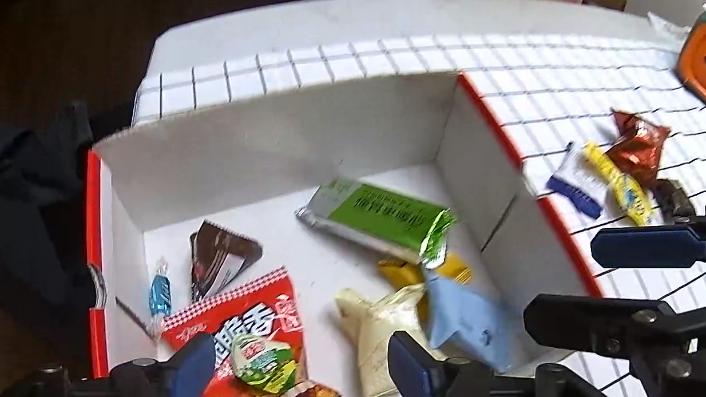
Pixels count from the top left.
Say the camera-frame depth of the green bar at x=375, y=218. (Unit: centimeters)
31.3 cm
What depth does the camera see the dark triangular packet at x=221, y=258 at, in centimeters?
30.1 cm
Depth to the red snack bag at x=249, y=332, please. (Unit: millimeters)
272 mm
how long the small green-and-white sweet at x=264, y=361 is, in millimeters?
44 mm
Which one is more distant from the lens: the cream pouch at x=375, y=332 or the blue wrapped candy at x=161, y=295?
the blue wrapped candy
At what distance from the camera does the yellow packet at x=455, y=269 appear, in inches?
12.0 in
